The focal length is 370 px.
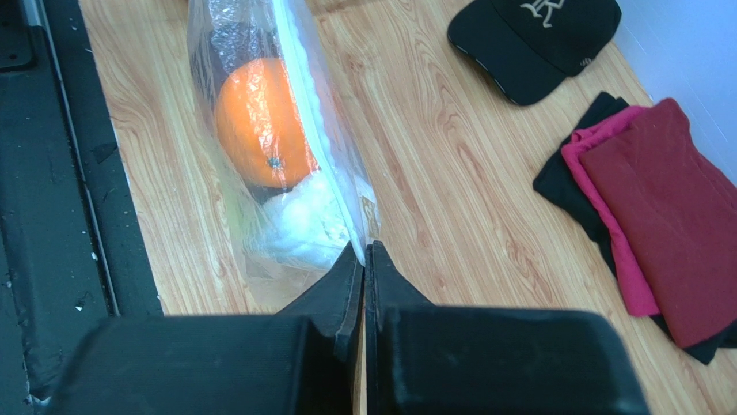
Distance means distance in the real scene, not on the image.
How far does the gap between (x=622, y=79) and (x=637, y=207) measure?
0.24 metres

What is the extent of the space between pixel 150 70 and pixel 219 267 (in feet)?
0.75

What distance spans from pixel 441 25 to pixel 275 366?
0.56m

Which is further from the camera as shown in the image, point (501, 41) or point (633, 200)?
point (501, 41)

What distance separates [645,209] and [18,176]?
2.129 ft

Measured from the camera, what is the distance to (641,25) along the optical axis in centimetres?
53.9

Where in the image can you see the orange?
(259,121)

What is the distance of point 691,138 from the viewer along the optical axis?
503mm

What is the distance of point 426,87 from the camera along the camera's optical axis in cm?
47.1

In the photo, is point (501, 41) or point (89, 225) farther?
point (501, 41)

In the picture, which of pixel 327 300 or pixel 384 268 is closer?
pixel 327 300

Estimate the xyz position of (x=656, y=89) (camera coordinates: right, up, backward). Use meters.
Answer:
(0.436, 0.174, -0.547)

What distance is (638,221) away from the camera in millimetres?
421

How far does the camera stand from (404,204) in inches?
16.27

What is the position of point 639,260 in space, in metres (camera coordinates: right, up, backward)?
(0.315, -0.062, -0.419)

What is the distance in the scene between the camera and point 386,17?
491 millimetres

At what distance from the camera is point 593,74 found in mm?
545

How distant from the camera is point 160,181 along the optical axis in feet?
1.19
